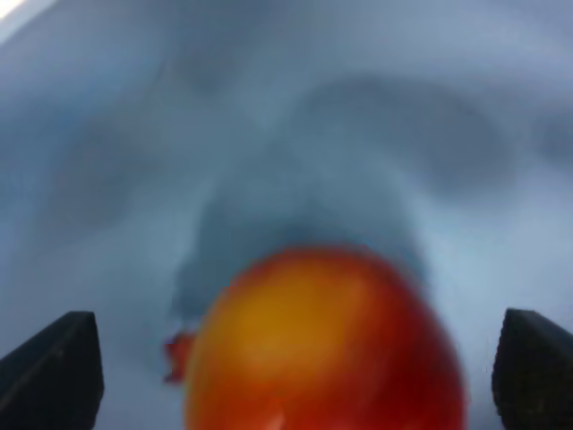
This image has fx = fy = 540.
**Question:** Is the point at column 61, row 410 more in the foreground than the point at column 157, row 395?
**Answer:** yes

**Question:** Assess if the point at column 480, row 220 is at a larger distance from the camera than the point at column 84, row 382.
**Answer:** yes

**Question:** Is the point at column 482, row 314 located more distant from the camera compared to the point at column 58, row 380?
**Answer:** yes

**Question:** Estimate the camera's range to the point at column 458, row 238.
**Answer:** ~6.8 inches

